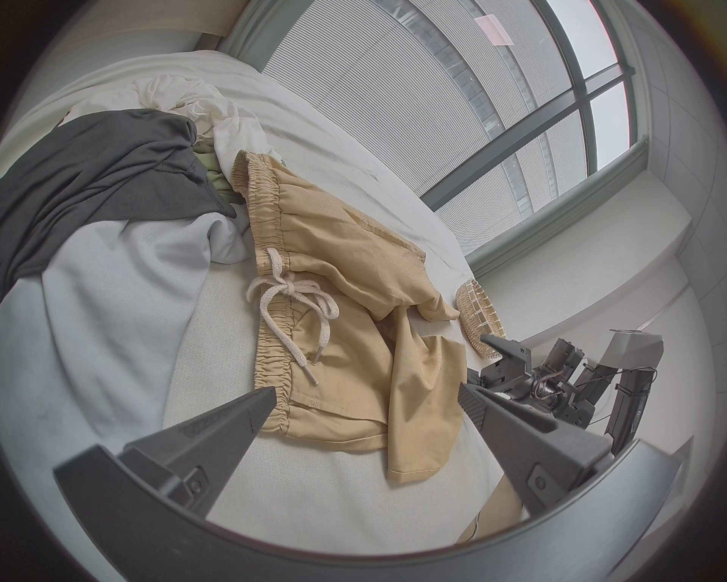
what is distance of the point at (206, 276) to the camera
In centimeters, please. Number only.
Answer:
14.5
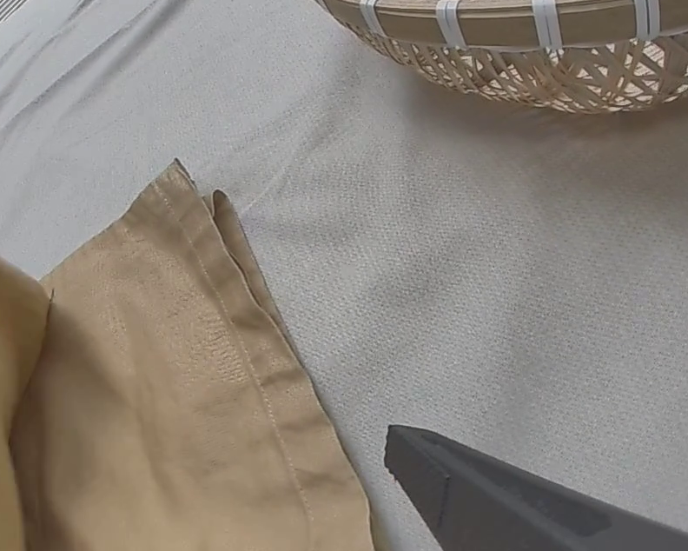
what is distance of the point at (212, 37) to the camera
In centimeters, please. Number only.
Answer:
32.1
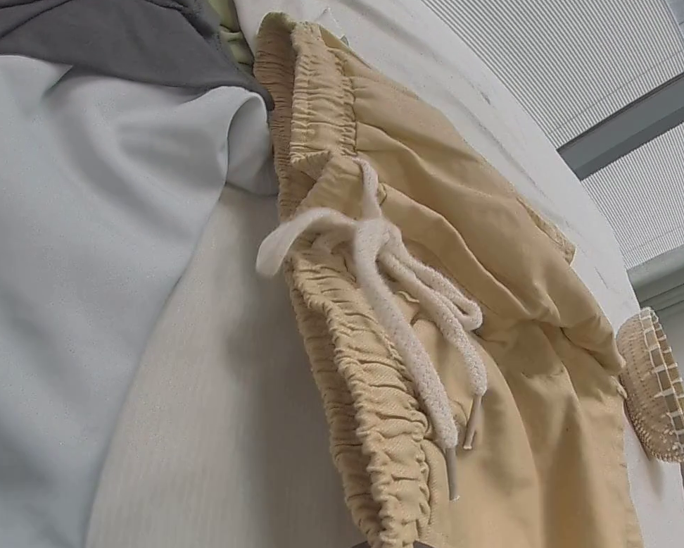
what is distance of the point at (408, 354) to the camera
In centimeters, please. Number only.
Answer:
10.0
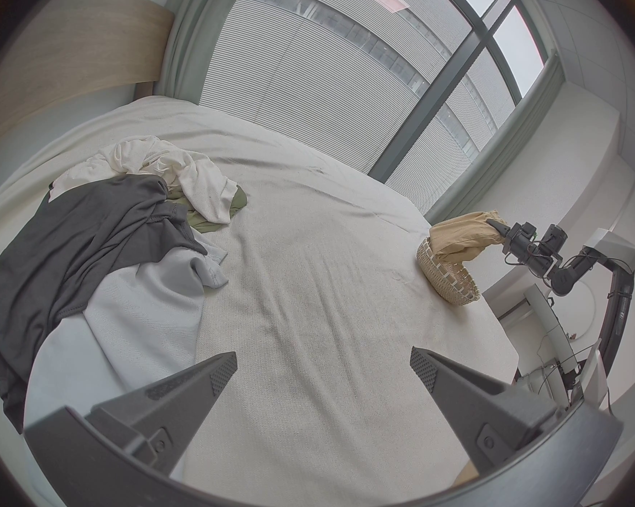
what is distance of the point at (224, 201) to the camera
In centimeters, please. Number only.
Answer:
30.1
